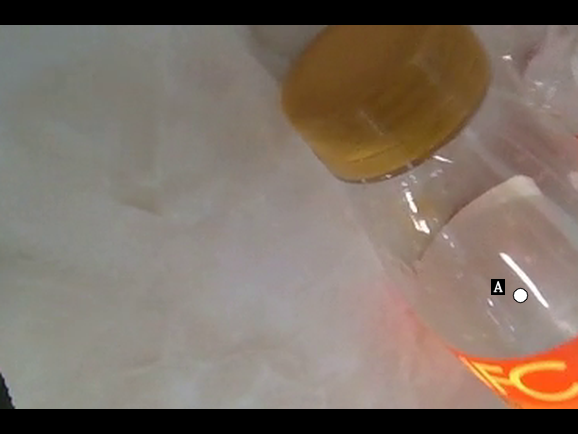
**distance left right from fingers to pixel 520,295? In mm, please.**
Right 45 mm

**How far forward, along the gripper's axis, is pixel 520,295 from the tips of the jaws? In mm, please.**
39 mm

